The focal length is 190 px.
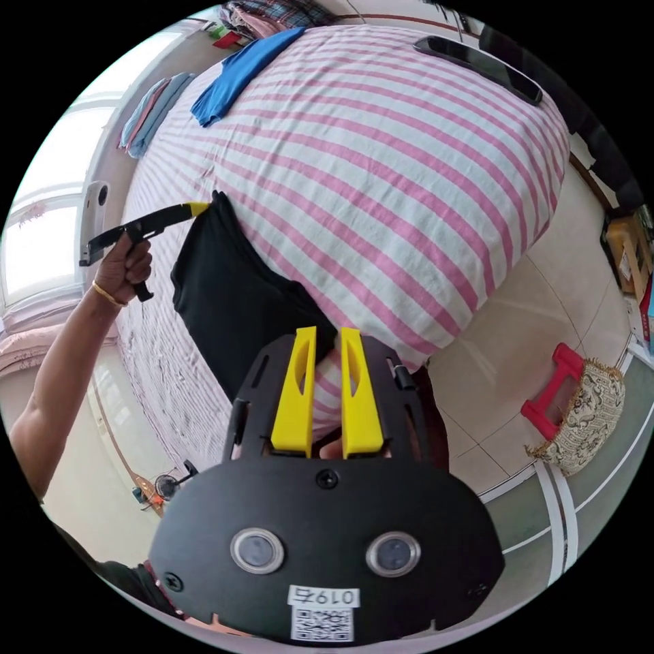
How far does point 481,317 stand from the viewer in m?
0.62

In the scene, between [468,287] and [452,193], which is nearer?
[452,193]

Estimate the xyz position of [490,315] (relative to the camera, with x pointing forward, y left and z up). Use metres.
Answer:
(0.595, -0.637, 0.065)

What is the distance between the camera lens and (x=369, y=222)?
16.2 centimetres

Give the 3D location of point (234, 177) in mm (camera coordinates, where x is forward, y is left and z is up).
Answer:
(228, 155, 250)

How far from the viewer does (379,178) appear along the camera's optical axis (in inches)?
5.69

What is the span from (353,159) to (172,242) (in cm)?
47.8

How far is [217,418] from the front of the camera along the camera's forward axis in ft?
1.38

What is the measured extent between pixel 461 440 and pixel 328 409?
2.940 feet

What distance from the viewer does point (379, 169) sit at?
14.1cm

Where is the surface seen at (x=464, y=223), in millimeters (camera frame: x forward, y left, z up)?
(126, -118, 94)

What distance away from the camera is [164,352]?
53.4 cm

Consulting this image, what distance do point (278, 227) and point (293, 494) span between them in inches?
9.84

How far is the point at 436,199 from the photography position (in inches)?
5.09

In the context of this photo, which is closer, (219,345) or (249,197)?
(249,197)

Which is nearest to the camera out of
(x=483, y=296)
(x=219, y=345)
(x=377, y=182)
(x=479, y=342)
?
(x=377, y=182)

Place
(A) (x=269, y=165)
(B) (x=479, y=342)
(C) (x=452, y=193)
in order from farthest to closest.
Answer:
(B) (x=479, y=342)
(A) (x=269, y=165)
(C) (x=452, y=193)

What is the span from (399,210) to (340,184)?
0.223 ft

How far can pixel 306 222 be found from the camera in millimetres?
192

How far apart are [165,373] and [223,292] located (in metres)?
0.65

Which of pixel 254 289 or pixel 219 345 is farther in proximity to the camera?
pixel 219 345

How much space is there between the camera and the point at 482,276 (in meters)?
0.15

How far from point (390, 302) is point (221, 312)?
24.2cm
